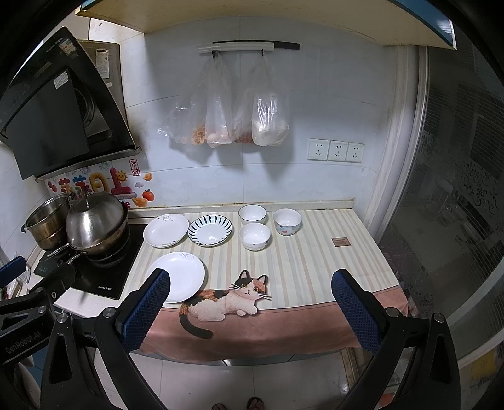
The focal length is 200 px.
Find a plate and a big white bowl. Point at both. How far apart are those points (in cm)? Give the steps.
Plate: pixel (209, 229), depth ≈ 79.7 cm
Big white bowl: pixel (254, 235), depth ≈ 76.8 cm
Gap in the image plane ≈ 19.0 cm
Depth gap = 79.7 - 76.8 = 2.9 cm
Distance = √(gap in the image plane² + depth gap²) = √(19.0² + 2.9²) = 19.2 cm
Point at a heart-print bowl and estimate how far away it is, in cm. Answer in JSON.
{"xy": [291, 226], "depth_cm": 72.9}
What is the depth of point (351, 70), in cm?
51.9
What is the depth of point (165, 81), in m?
0.528
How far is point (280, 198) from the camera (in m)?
0.868
